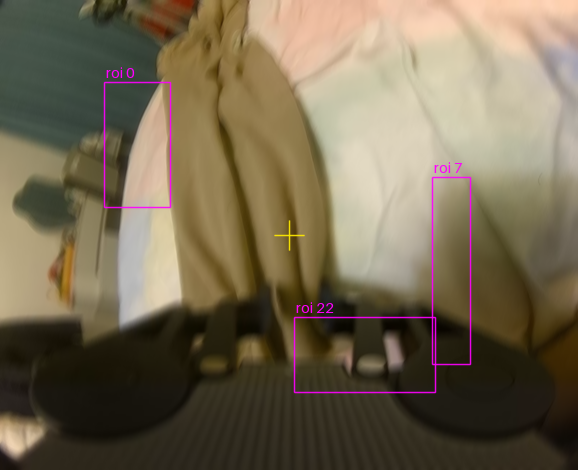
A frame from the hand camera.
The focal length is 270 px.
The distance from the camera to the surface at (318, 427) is 4.0 cm.
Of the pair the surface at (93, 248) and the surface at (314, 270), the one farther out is the surface at (93, 248).
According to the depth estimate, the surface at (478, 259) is 10.2 cm from the camera.
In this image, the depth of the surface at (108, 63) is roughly 117.9 cm.
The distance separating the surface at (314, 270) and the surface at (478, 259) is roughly 8.1 cm.
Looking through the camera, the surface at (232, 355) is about 6.2 cm away.
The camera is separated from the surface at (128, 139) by 172.1 cm.
